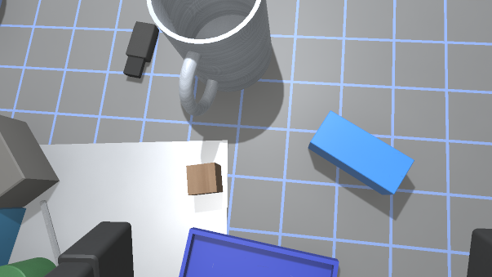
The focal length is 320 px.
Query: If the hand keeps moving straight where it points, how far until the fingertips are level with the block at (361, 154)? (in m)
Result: About 0.153 metres, forward only.
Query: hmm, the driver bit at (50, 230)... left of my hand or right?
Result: My answer: left.
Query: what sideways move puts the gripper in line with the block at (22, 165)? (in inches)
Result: My estimate is 8.1 inches to the left.
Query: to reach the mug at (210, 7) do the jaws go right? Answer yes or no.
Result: No.
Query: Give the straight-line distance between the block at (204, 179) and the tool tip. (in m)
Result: roughly 0.175 metres
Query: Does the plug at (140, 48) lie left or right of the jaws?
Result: Should be left.
